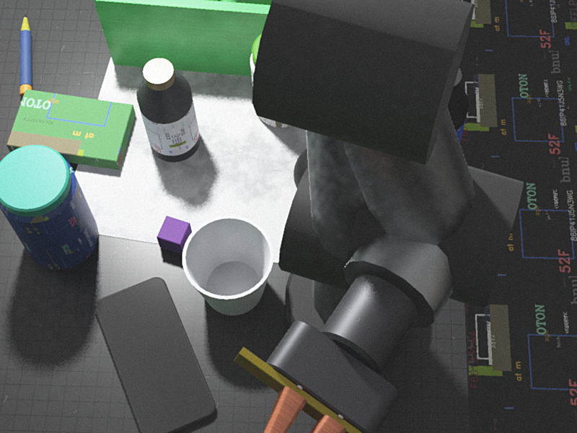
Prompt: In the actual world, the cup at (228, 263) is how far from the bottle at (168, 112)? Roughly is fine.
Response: 169 mm.

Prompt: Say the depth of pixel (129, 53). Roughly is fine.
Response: 1158 mm.

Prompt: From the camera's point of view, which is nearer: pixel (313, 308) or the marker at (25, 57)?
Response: Pixel (313, 308).

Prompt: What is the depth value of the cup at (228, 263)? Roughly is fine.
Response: 1068 mm.

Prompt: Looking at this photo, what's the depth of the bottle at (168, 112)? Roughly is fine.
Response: 1038 mm.

